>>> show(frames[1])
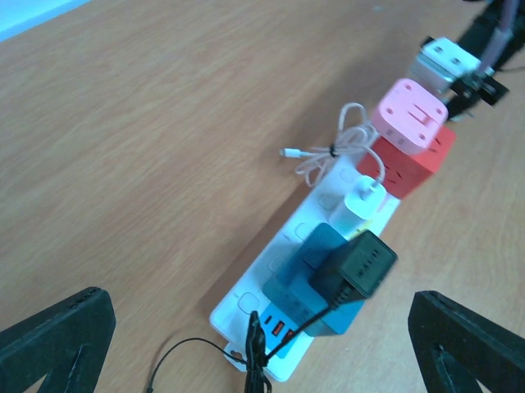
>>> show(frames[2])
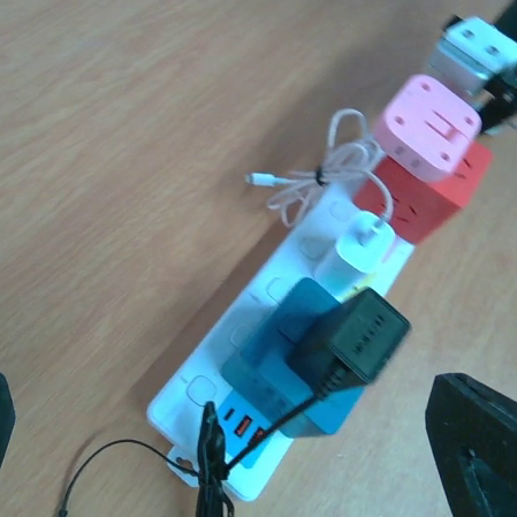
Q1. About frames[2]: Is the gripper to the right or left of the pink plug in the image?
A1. left

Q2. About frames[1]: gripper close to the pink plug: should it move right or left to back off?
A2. left

